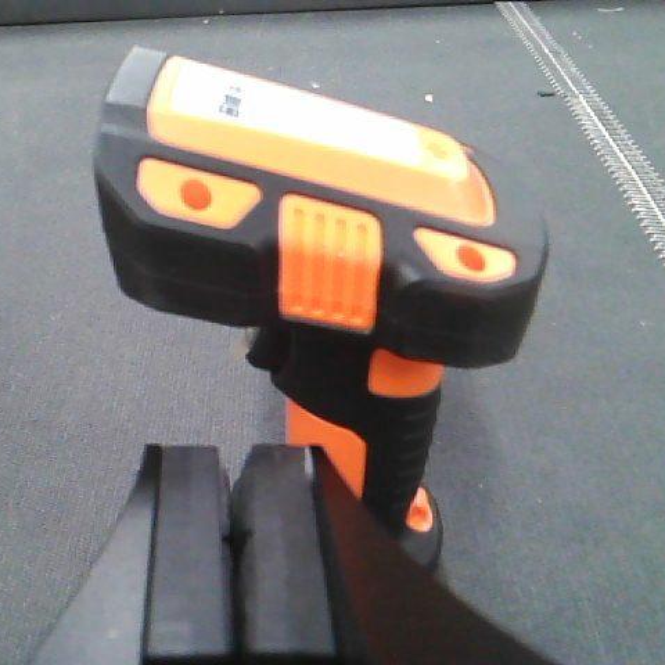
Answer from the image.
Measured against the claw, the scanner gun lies right.
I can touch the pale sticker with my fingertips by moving 1.2 centimetres right, 5.7 centimetres up and 5.5 centimetres forward.
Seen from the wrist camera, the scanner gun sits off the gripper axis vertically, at 4.1 centimetres up.
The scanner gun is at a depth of 13.9 centimetres.
